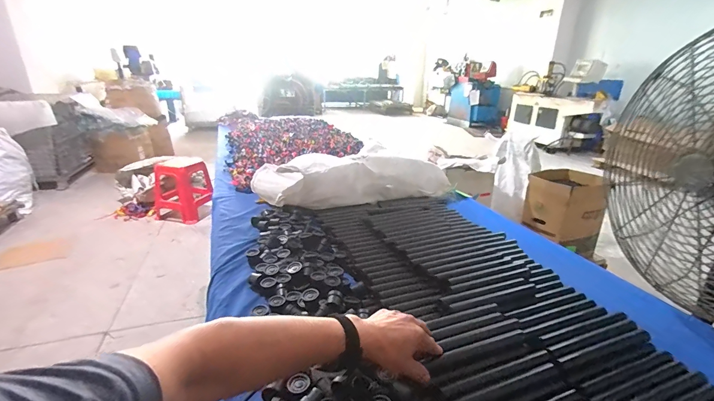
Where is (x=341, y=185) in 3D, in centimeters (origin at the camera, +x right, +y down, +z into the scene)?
(-5.9, -5.5, 126.9)

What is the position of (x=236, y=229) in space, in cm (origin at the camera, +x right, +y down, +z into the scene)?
(-40.3, 9.7, 113.2)

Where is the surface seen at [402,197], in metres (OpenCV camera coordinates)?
(0.179, -0.011, 1.343)

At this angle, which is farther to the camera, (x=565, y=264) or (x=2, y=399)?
(x=565, y=264)

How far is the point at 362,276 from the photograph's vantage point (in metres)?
0.835

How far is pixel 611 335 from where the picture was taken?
0.654m

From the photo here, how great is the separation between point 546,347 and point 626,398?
12.6 centimetres

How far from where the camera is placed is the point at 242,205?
4.363 ft

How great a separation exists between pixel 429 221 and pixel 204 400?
84.2cm

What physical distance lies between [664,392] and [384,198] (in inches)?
36.58

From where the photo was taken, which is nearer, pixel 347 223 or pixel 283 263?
pixel 283 263

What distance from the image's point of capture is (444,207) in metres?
1.195

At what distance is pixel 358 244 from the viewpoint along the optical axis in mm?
975

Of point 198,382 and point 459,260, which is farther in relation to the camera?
point 459,260

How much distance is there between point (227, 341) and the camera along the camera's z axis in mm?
344

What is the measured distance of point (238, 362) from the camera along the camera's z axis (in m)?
0.355

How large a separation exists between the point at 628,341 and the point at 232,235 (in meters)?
1.038

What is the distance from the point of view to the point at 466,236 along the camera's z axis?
1.003 meters

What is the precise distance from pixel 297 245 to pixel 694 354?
0.905 meters

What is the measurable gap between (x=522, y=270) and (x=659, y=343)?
0.935 ft

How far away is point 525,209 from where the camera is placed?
2.252 metres

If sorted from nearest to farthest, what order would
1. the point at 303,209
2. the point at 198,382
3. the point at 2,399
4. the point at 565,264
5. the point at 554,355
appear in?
the point at 2,399 → the point at 198,382 → the point at 554,355 → the point at 565,264 → the point at 303,209

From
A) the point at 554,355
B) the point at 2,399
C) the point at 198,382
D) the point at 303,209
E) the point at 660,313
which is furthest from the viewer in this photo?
the point at 303,209
